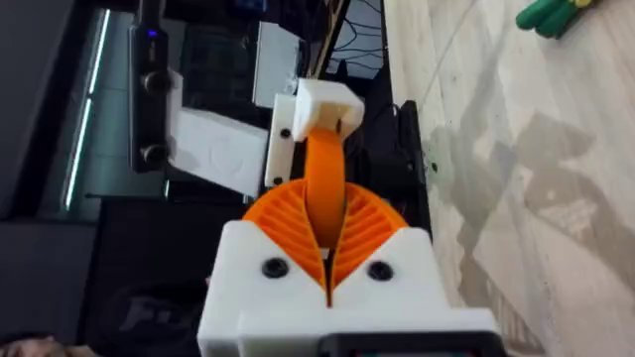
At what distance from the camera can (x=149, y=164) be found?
317 mm

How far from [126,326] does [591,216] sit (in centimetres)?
89.4

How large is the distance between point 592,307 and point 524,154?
11.7cm

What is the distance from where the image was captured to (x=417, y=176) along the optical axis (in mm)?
425

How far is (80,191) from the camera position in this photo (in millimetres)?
1437

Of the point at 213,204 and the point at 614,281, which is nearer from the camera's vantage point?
the point at 614,281

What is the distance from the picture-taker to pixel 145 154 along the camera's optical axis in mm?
313

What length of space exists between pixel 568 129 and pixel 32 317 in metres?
1.210

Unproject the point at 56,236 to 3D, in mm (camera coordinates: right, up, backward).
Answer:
(-729, -173, -994)

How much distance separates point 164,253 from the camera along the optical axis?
3.196 feet

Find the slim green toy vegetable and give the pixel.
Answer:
(553,13)

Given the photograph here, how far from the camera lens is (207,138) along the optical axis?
31.3cm

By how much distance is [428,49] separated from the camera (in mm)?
470

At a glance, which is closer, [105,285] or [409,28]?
[409,28]

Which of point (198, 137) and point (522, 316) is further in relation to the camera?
point (198, 137)

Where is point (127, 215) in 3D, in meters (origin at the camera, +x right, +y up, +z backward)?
(-0.526, -0.114, -0.981)

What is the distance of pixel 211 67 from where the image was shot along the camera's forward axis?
2.047m

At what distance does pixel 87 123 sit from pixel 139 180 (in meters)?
0.321
